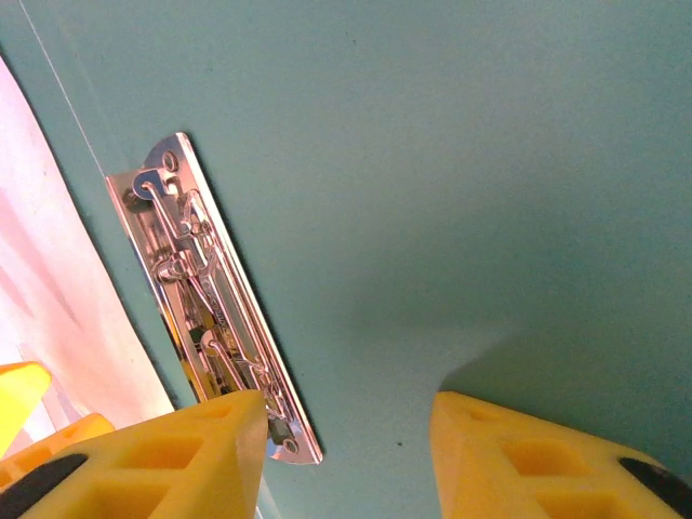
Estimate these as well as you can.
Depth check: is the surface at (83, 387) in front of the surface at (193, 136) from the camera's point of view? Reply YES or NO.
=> NO
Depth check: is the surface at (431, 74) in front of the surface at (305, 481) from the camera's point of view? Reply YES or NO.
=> YES
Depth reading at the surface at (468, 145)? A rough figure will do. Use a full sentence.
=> Relative to the camera, the surface at (468, 145) sits at a depth of 6 cm.
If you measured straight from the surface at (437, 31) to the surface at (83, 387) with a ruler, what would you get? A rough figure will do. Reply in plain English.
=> Straight-line distance, the surface at (437, 31) to the surface at (83, 387): 25 cm.
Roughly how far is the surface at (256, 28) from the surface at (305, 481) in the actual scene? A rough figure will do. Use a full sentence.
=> The vector from the surface at (256, 28) to the surface at (305, 481) has a length of 12 cm.
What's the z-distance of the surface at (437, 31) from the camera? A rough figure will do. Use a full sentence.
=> The camera sees the surface at (437, 31) at a depth of 6 cm.
